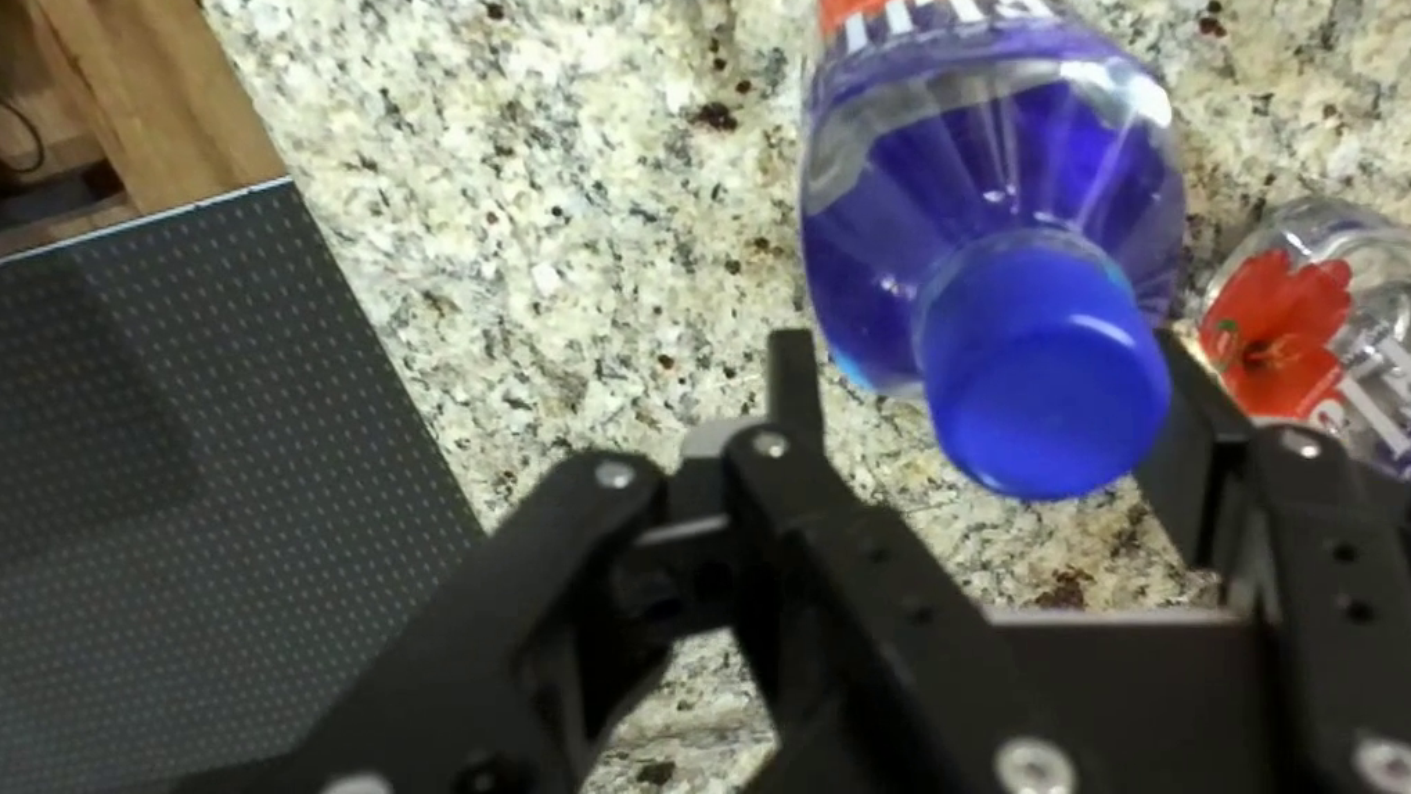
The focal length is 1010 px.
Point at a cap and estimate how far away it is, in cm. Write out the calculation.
Location: (1039, 348)
Edges: (1023, 245), (1066, 496)
Size in the image = sqrt((1066 - 1023)^2 + (496 - 245)^2) = 255 px
Actual size ≈ 3.3 cm
Distance from the camera = focal length * actual size / size in the image = 1010 * 3.3 / 255 = 13.1 cm
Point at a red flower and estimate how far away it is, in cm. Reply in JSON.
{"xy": [1278, 311], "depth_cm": 27.3}
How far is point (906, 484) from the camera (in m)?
0.35
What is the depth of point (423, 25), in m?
0.28
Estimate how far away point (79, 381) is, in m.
1.38
